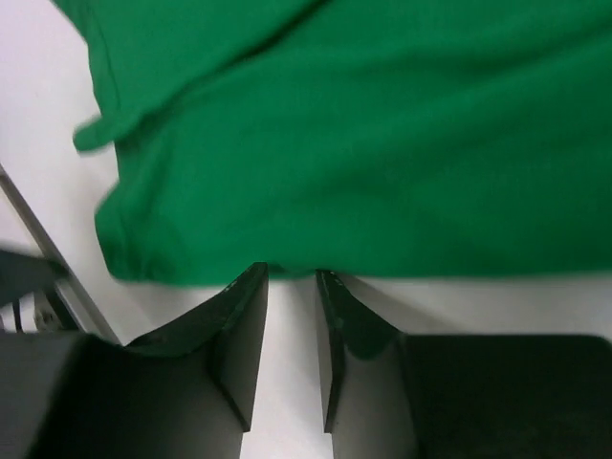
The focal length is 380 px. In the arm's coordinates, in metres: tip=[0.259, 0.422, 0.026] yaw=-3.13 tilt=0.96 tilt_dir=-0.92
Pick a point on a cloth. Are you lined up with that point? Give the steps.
Cloth: at (382, 143)
Spot straight below the gripper: (299, 274)
Error right in the picture ≈ 0.039 m
Error up in the picture ≈ 0.051 m
Picture right, in the arm's axes = (cos(yaw), sin(yaw)) = (cos(-3.13), sin(-3.13)) = (-1.000, -0.012)
Picture up, in the arm's axes = (-sin(yaw), cos(yaw)) = (0.012, -1.000)
Move = error right × picture right + error up × picture up = 0.039 × (-1.000, -0.012) + 0.051 × (0.012, -1.000) = (-0.038, -0.051) m
New position = tip + move = (0.259, 0.422) + (-0.038, -0.051) = (0.221, 0.371) m
Length of the move = √((-0.038)² + (-0.051)²) = 0.064 m
Lined up (within 0.02 m)? 0.064 ≥ 0.02, so no
